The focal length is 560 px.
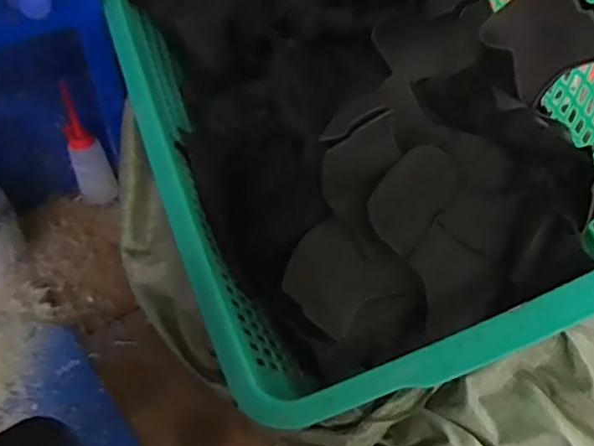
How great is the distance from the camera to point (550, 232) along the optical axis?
51.5 centimetres

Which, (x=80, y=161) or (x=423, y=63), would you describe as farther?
(x=80, y=161)

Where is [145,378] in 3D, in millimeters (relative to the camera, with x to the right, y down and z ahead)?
(-172, 177, 624)

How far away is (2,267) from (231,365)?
1.519 ft

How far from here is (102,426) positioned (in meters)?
0.58

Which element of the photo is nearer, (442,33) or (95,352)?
(442,33)

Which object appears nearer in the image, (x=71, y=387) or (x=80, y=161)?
(x=71, y=387)

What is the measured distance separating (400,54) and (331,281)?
0.25 meters

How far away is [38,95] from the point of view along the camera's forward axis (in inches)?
27.32

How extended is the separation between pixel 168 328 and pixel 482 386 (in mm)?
338

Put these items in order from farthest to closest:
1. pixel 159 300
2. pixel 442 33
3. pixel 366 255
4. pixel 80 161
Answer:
pixel 80 161, pixel 159 300, pixel 442 33, pixel 366 255

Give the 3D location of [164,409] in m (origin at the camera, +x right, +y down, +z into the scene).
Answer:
(-0.145, 0.204, 0.600)

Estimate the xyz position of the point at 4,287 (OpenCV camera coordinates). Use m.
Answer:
(-0.379, 0.083, 0.706)

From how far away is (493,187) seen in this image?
0.55 meters

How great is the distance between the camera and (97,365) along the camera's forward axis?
0.63 meters

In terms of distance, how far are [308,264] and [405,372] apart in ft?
0.42

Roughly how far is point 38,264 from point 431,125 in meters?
0.54

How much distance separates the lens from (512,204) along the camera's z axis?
0.55 metres

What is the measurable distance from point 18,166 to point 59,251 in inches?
5.58

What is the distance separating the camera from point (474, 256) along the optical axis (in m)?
0.54

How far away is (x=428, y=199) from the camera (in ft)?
1.73

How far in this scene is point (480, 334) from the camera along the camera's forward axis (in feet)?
1.25

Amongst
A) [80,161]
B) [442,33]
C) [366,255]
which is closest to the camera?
[366,255]
